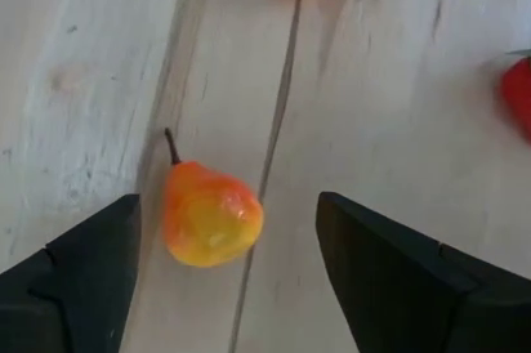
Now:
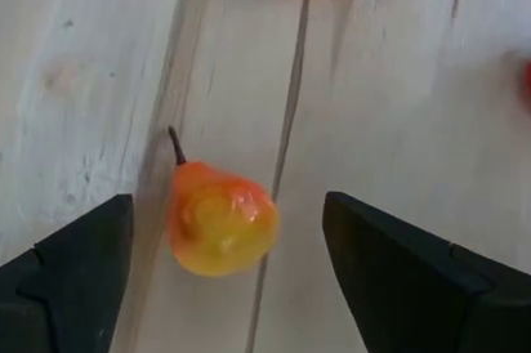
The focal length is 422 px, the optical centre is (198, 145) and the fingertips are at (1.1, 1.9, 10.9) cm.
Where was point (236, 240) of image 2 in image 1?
[224, 236]
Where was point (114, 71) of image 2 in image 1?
[115, 74]
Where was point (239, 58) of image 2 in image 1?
[232, 64]
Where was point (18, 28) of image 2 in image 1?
[26, 33]
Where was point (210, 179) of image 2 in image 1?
[202, 179]
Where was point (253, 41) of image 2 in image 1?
[246, 48]
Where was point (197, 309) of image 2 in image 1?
[188, 296]
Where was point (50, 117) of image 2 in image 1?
[56, 117]
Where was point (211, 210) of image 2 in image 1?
[202, 209]
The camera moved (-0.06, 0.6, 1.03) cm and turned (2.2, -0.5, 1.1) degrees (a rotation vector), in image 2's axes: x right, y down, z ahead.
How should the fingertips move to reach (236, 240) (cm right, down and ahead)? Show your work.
In image 1: (224, 236)
Lens distortion: small
Corrected for the turn = (224, 236) rotated by (-2.2, 0.5, -1.1) degrees = (230, 253)
Disparity in y = 253 − 240 = 13 px
Pixels from centre = 253 − 145 = 108 px
Depth = (focal length × move down − pixels from centre × move ahead) / disparity = (422 × 0.6 − 108 × 1.03) / 13 = (253.2 − 111.24) / 13 = 141.96 / 13 = 10.9 cm
Right of the camera = (x − centre x) × depth / focal length = (236 − 198) × 10.9 / 422 = 1.0 cm
Down from the camera = (y − centre y) × depth / focal length = (240 − 145) × 10.9 / 422 = 2.5 cm
Offset = (right, down, depth) − fingertips = (1.0, 2.5, 10.9) − (1.1, 1.9, 10.9) = (-0.1, 0.6, 0.0) cm
Would closing now pinch that exact spot? yes
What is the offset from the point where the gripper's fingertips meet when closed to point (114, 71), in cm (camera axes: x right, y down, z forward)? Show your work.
In image 1: (115, 74)
Lens distortion: small
Corrected for the turn = (115, 74) rotated by (-2.2, 0.5, -1.1) degrees = (118, 92)
Disparity in y = 92 − 71 = 21 px
Pixels from centre = 92 − 145 = -53 px
Depth = (focal length × move down − pixels from centre × move ahead) / disparity = (422 × 0.6 − (-53) × 1.03) / 21 = (253.2 − (-54.59)) / 21 = 307.79 / 21 = 14.7 cm
Right of the camera = (x − centre x) × depth / focal length = (114 − 198) × 14.7 / 422 = -2.9 cm
Down from the camera = (y − centre y) × depth / focal length = (71 − 145) × 14.7 / 422 = -2.6 cm
Offset = (right, down, depth) − fingertips = (-2.9, -2.6, 14.7) − (1.1, 1.9, 10.9) = (-4.0, -4.5, 3.8) cm
Would closing now pinch that exact spot? no
